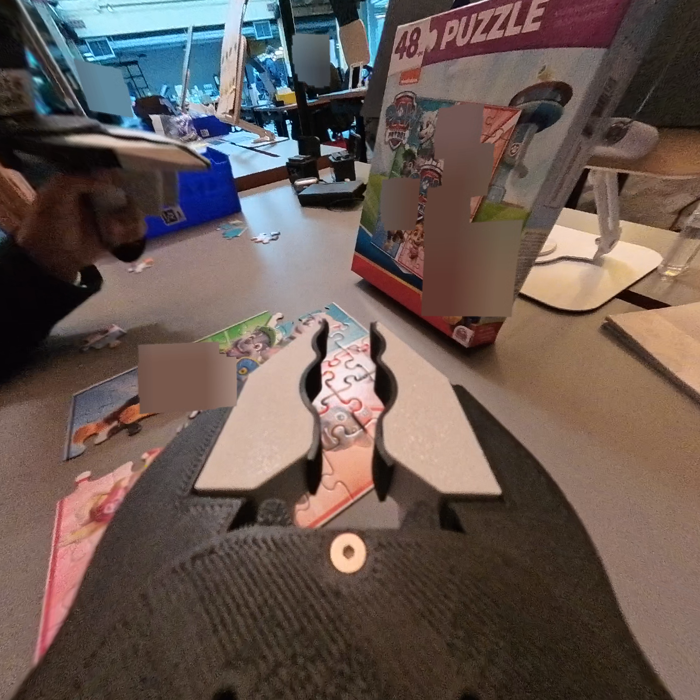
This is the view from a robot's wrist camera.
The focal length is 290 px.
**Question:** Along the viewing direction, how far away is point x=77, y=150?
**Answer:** Depth: 227 millimeters.

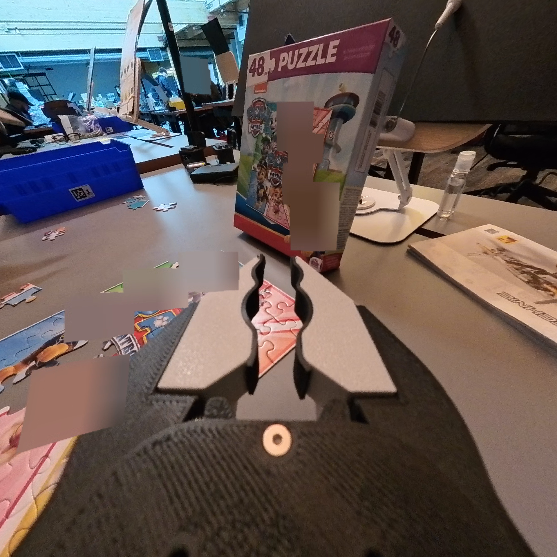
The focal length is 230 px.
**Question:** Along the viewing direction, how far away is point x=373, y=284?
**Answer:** Depth: 261 millimeters.

